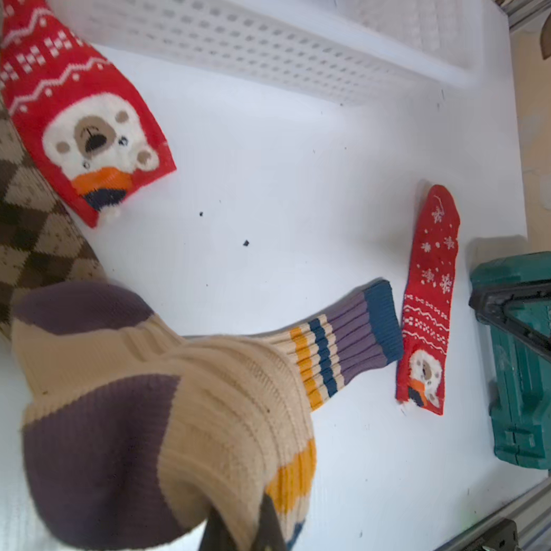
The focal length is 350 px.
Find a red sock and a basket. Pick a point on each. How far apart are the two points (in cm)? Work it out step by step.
Red sock: pixel (436, 236), depth ≈ 40.9 cm
Basket: pixel (267, 48), depth ≈ 23.1 cm
Difference in the image plane ≈ 22.3 cm
Depth difference = 40.9 − 23.1 = 17.8 cm
Total distance = √(difference in the image plane² + depth difference²) = √(22.3² + 17.8²) = 28.5 cm
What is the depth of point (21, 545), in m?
0.190
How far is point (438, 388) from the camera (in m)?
0.383
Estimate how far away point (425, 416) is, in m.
0.385
